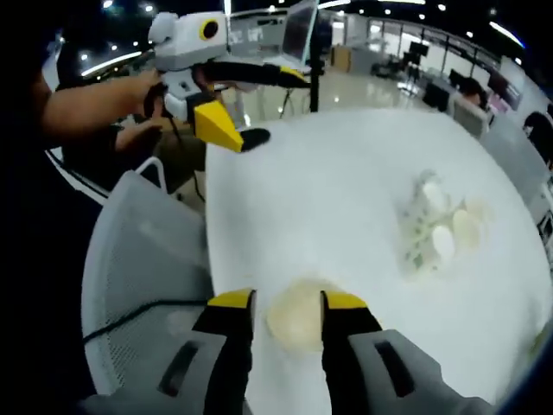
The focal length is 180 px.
Operator: What's the distance to the spot at pixel (441, 220) from the camera position? A rough figure will do.
Robot: Approx. 205 millimeters
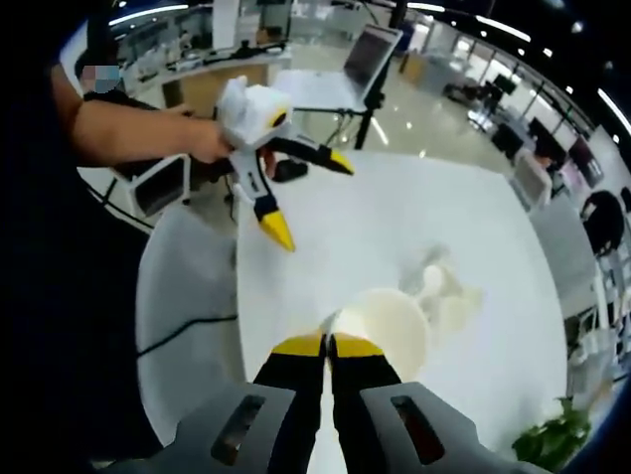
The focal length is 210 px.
Operator: What's the distance to the chair @ (161, 188) from the camera position? A rough figure will do.
Robot: Approx. 697 millimeters
